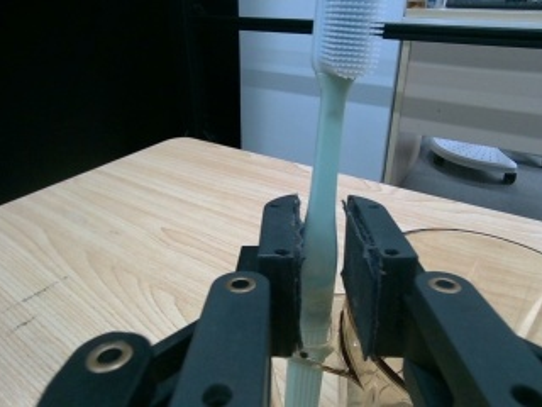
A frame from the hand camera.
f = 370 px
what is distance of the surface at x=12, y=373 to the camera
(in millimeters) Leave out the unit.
203
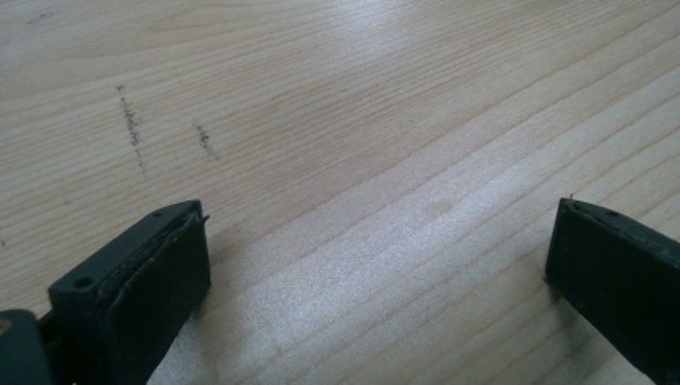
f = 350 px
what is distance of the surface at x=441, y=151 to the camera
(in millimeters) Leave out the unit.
119
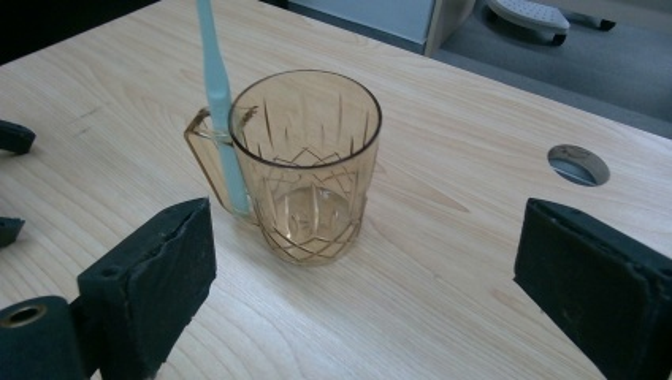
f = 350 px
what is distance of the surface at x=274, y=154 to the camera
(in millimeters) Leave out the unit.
233
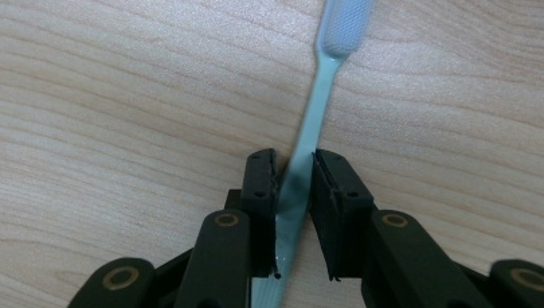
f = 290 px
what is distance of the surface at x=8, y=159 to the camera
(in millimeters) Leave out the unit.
110
